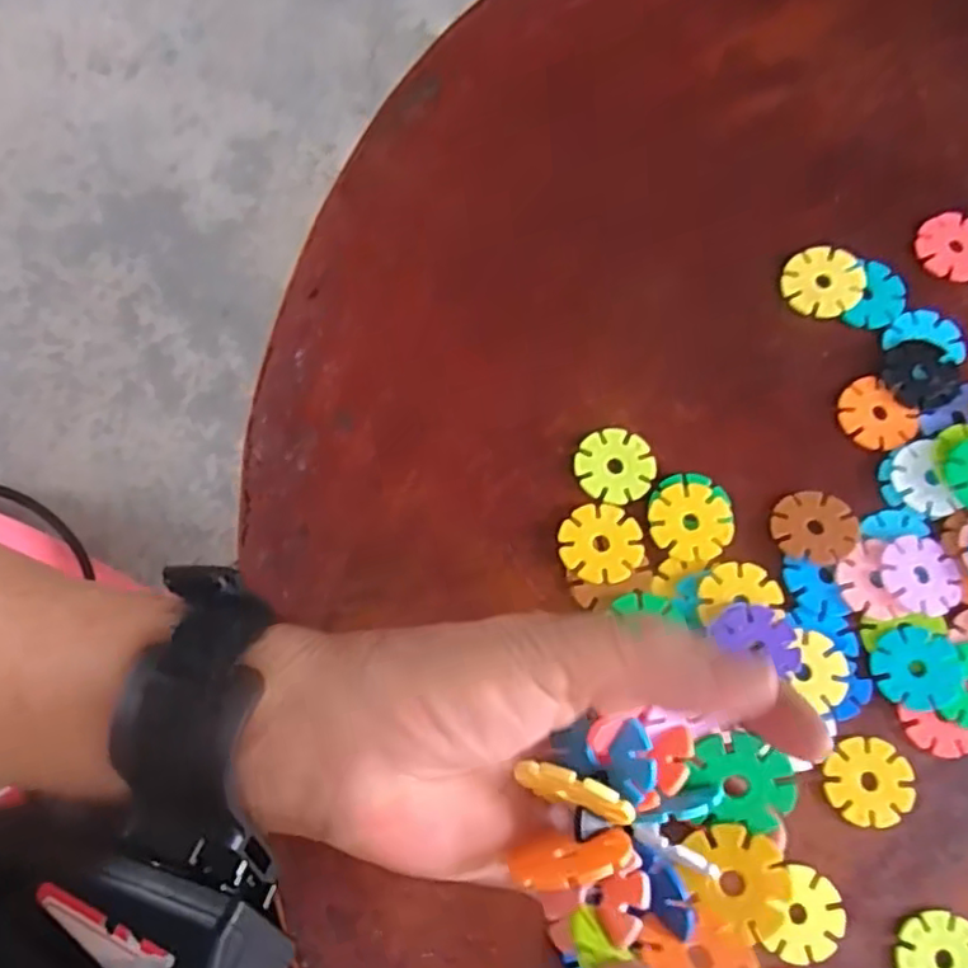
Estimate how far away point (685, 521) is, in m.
0.30
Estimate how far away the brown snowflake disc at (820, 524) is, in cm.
30.3
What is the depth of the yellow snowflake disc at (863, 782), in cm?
28.2
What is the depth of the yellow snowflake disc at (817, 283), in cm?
33.0
